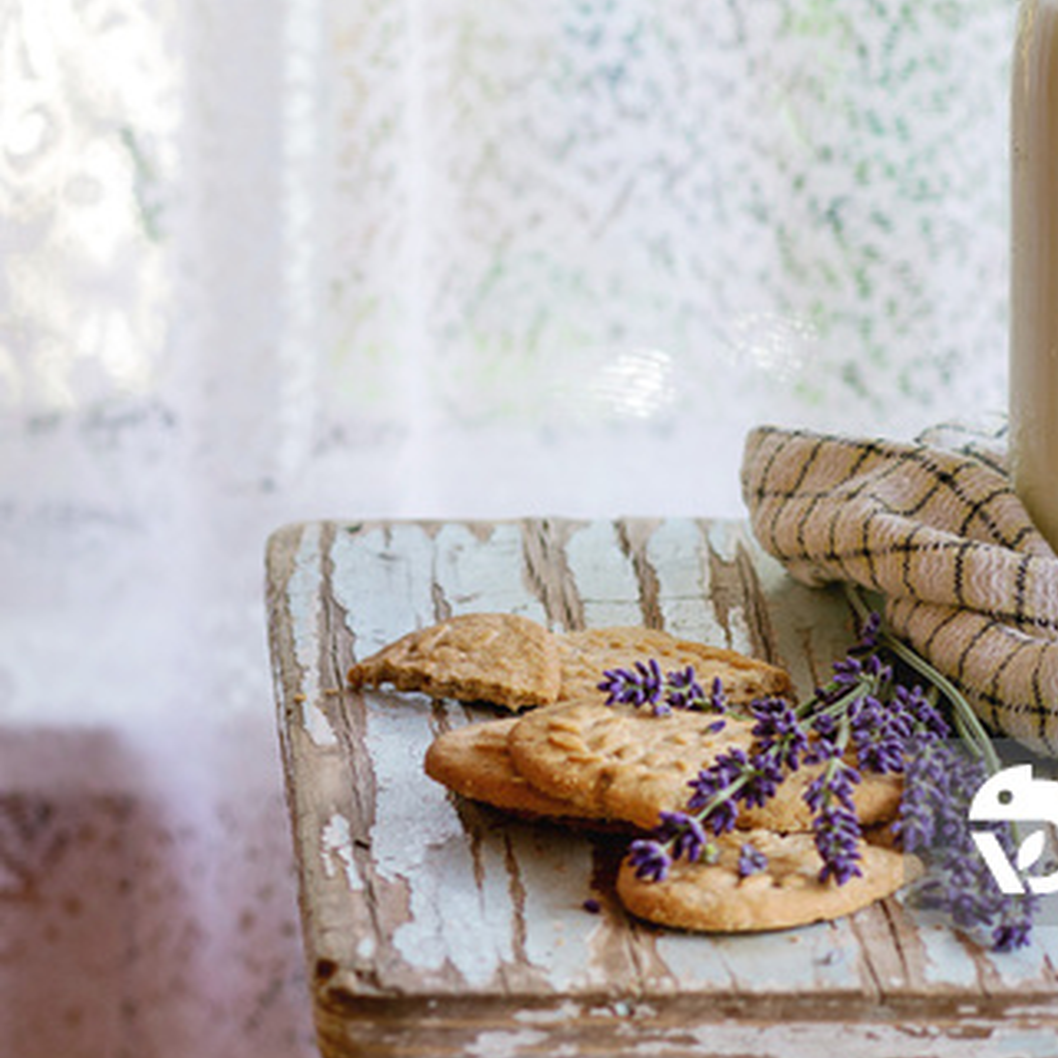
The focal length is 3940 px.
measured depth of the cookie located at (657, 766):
0.73 m
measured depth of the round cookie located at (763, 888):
0.71 m
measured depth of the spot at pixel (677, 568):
0.91 m
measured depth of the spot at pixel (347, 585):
0.89 m
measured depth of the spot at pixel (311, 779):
0.78 m
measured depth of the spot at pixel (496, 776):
0.74 m
